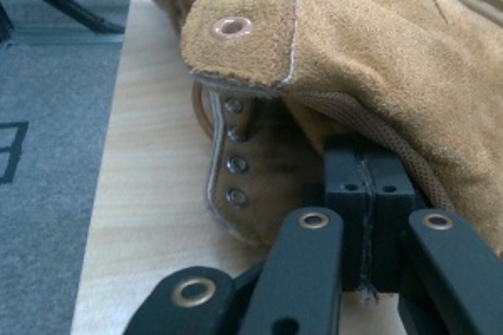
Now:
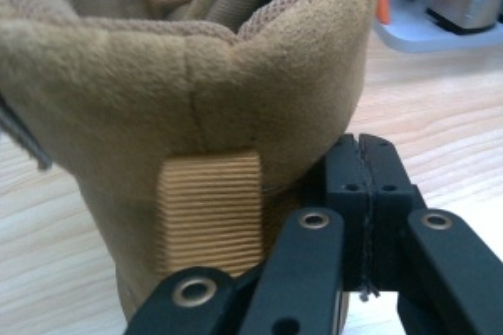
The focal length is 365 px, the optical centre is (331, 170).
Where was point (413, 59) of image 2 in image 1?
hidden
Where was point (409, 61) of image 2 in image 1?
hidden
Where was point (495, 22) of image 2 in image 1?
out of view
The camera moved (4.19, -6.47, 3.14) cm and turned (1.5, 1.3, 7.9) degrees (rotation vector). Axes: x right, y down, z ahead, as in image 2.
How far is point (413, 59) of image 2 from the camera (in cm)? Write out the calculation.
Match in image 1: hidden, so can't triangulate
Depth ≈ 31.2 cm
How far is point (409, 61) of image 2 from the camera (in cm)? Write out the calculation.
Match in image 1: hidden, so can't triangulate
Depth ≈ 31.0 cm
